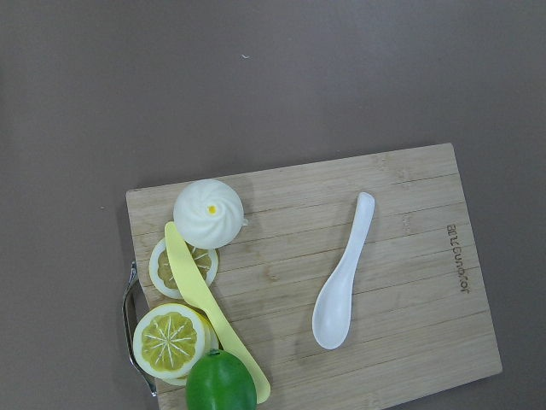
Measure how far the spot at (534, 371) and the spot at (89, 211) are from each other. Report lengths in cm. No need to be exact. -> I'd say 47 centimeters.
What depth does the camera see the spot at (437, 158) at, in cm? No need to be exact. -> The camera is 41 centimeters from the spot at (437, 158).
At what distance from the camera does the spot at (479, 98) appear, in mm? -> Its depth is about 447 millimeters.
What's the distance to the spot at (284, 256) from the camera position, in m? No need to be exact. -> About 0.37 meters.
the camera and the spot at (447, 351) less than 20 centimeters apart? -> No
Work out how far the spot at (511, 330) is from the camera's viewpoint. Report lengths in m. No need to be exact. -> It's 0.41 meters away.
